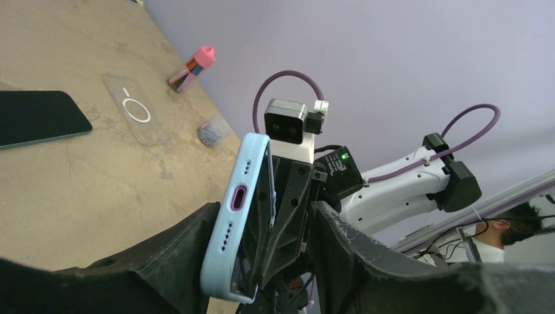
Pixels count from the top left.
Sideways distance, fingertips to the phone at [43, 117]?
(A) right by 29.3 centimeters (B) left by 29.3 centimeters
(B)

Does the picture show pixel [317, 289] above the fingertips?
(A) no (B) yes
(A)

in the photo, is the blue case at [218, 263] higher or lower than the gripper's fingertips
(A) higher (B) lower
(B)

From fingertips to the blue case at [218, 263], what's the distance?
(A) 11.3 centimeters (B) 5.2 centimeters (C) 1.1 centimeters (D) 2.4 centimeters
(B)

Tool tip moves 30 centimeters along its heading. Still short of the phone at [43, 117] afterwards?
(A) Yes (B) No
(B)

